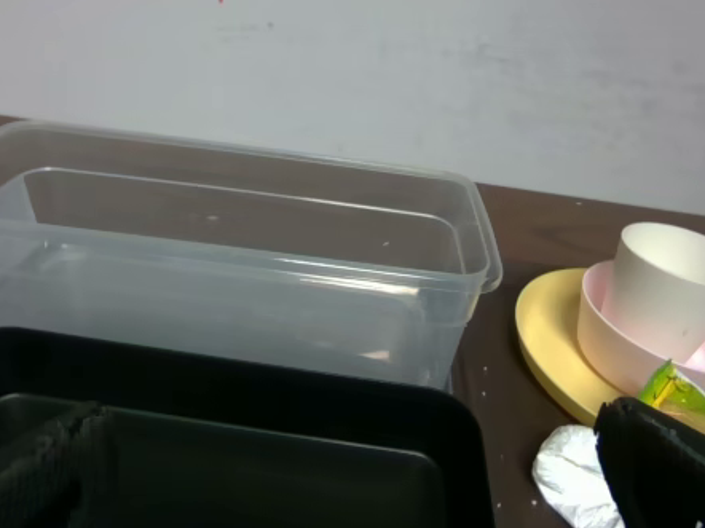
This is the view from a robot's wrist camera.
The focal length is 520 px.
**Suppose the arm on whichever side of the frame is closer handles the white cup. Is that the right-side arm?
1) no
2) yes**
2)

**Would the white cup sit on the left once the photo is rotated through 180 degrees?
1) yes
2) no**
1)

